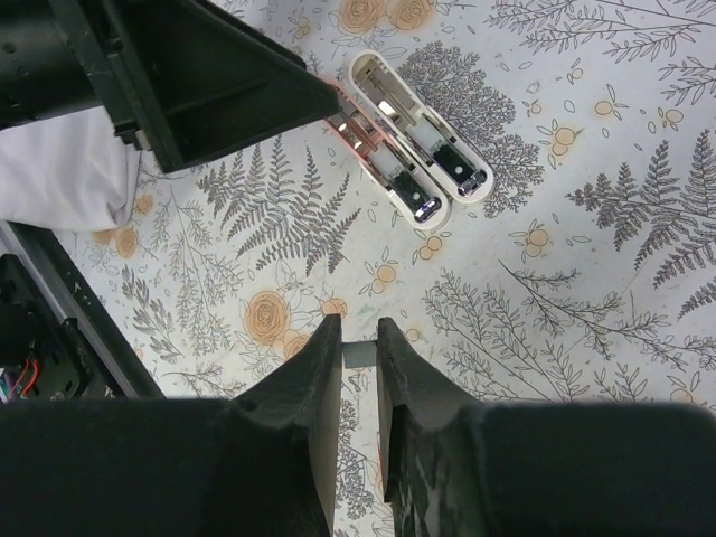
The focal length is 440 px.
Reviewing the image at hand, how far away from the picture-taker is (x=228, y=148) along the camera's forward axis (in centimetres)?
19.2

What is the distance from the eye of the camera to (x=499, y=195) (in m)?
0.260

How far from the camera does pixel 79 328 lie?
1.374ft

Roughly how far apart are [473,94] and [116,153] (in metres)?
0.323

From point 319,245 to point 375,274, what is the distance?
1.91 inches

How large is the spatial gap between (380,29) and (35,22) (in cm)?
21.0

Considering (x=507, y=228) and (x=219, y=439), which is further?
(x=507, y=228)

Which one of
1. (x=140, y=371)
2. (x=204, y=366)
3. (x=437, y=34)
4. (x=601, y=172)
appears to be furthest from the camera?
(x=140, y=371)

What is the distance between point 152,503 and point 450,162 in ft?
0.857

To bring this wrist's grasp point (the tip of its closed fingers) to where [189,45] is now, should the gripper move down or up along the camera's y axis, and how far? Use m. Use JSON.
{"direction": "up", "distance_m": 0.109}

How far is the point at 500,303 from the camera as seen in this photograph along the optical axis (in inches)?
9.93

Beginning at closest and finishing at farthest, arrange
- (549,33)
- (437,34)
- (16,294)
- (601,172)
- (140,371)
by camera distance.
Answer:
1. (601,172)
2. (549,33)
3. (437,34)
4. (140,371)
5. (16,294)

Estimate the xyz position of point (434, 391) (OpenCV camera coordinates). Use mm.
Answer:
(14, 22, 83)

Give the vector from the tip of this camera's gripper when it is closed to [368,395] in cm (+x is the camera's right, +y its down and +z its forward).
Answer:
(0.5, 5.9, 13.1)

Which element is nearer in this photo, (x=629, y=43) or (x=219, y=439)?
(x=219, y=439)

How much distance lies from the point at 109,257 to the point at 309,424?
417 millimetres

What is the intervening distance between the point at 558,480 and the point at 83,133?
50.9cm

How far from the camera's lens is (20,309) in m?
0.418

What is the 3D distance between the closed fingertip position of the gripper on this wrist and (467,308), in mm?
128

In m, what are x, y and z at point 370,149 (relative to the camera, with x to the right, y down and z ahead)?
(0.006, -0.079, 0.278)

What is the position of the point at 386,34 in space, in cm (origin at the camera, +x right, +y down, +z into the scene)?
(1.7, -16.9, 30.6)

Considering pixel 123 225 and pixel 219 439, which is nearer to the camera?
pixel 219 439

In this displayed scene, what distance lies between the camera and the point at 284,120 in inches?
7.91

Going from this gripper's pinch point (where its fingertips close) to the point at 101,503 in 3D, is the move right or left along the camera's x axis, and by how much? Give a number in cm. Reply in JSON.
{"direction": "left", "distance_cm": 1.7}

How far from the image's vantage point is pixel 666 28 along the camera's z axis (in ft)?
0.762

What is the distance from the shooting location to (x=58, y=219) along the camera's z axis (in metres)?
0.431

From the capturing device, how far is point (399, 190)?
0.278 metres
